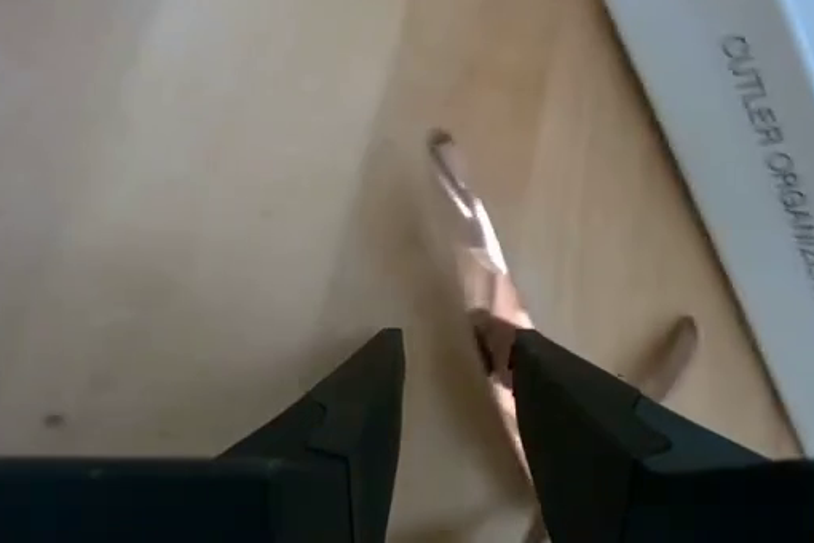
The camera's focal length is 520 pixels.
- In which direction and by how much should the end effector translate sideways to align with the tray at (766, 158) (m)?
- Right 0.089 meters
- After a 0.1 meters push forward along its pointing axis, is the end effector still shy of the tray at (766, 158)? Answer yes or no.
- No
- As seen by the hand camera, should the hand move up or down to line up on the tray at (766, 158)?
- Up
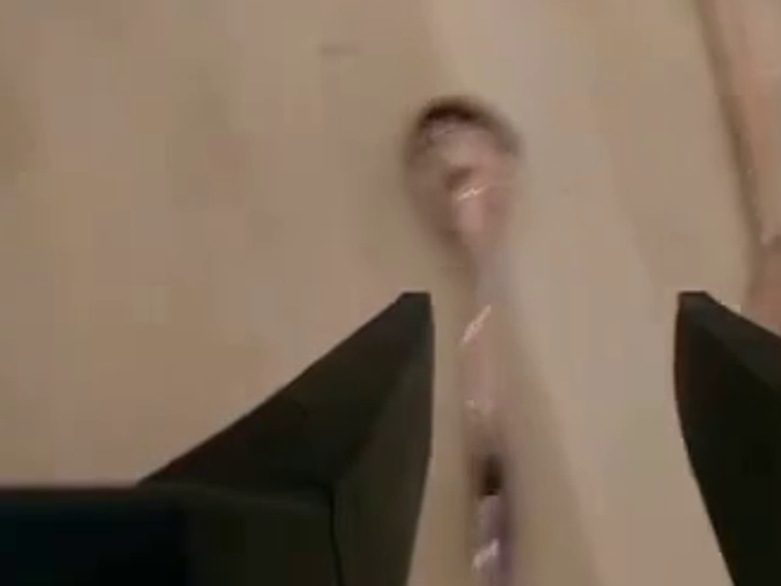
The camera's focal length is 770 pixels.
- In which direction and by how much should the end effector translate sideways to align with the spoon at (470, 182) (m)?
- Left 0.013 meters
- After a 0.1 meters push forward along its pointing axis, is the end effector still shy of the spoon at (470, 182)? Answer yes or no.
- Yes
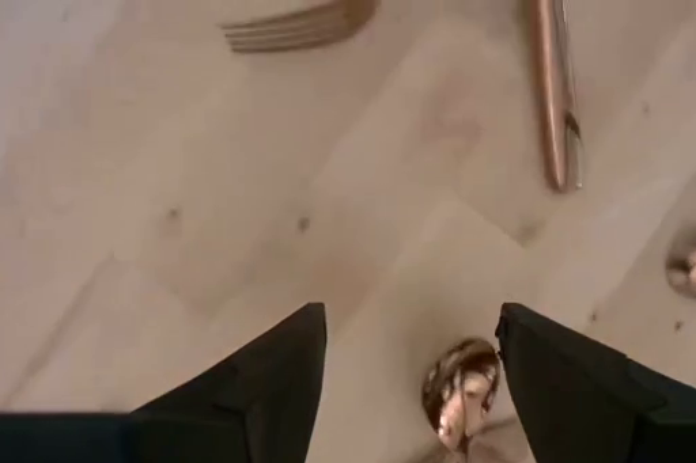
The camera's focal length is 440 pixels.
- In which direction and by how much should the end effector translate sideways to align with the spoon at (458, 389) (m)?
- Right 0.024 meters
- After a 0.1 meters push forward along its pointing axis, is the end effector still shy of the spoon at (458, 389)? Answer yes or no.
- No
